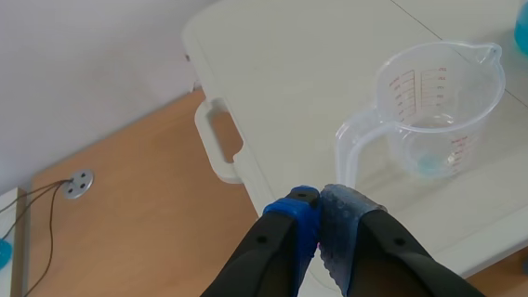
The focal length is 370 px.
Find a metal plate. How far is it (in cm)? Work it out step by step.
Location: (82, 178)
Edges: (65, 197), (91, 170)
Apparent span = √((91 − 65)² + (197 − 170)²) = 37 px
Actual span ≈ 7.6 cm
Depth = focal length × actual span ÷ apparent span = 370 × 7.6 ÷ 37 = 76.0 cm
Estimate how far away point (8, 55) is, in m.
0.641
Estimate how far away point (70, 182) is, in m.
0.782
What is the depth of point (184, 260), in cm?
60.6
